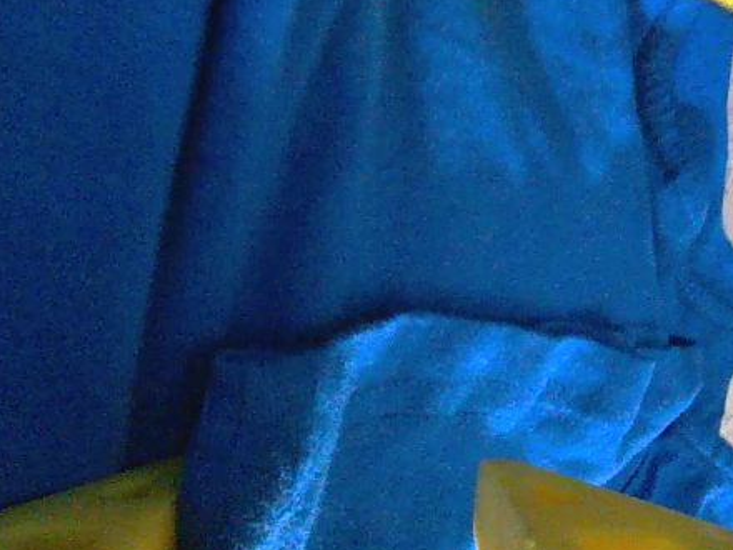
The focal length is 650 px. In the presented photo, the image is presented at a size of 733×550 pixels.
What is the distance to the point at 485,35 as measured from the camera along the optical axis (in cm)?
11.1

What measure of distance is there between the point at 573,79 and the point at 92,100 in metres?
0.098

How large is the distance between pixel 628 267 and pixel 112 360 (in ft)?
0.412

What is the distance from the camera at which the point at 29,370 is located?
7.4 centimetres

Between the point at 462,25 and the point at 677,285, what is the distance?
0.389ft

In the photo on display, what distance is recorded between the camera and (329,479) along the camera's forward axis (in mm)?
105

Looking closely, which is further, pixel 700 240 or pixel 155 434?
pixel 700 240

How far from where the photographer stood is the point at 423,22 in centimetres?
10.0

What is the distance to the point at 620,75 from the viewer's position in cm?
14.4

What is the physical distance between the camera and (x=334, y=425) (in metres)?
0.098

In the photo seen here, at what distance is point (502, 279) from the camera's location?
5.07 inches

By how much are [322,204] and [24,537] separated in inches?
2.15

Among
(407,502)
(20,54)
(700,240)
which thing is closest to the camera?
(20,54)

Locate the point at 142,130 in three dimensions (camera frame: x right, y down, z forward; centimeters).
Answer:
(-2.7, -1.7, 7.5)

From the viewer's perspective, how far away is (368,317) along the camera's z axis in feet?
0.341

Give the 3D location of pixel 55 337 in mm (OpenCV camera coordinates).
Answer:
(-37, 7, 75)

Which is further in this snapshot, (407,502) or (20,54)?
(407,502)

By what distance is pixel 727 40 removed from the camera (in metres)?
0.159

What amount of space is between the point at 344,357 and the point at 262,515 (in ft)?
0.081

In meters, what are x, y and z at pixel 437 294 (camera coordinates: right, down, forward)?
(0.012, 0.003, 0.117)

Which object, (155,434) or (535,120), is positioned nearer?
(155,434)

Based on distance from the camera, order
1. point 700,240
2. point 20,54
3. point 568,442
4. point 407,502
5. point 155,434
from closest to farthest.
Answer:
1. point 20,54
2. point 155,434
3. point 407,502
4. point 568,442
5. point 700,240
